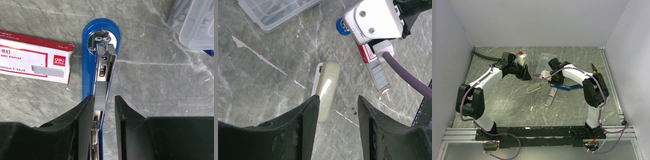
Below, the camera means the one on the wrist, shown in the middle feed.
What's the left-right separation from the fingertips to the cream bar @ [328, 88]?
A: left by 0.02 m B: right by 0.02 m
A

Please estimate how far the cream bar @ [328, 88] lies ahead of the gripper tips along its pointing axis.
A: 0.06 m B: 0.04 m
A

